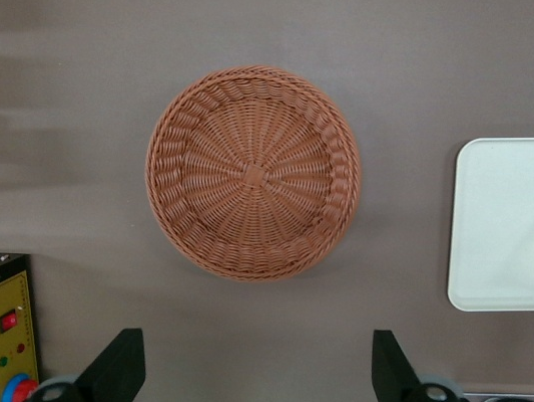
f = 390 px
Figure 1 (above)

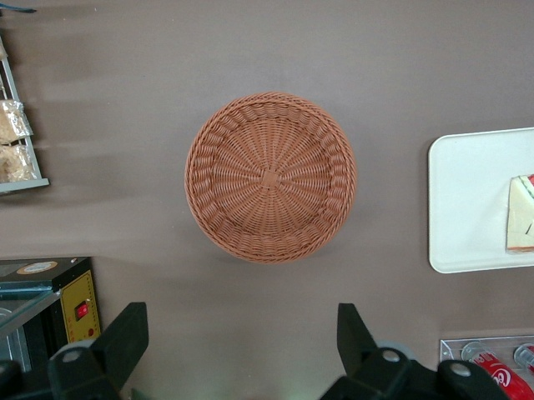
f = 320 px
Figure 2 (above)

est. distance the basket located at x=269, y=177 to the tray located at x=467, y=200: 375 millimetres
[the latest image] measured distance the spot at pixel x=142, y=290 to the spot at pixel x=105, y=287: 75 millimetres
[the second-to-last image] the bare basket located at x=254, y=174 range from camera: 571 millimetres
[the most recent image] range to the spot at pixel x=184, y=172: 607 millimetres
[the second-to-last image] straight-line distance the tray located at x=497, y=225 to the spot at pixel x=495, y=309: 136 millimetres
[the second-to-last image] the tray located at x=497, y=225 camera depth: 559 millimetres
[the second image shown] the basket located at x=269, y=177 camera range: 595 millimetres
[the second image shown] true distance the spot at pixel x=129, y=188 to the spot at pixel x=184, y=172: 109 millimetres
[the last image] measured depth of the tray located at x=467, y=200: 606 millimetres
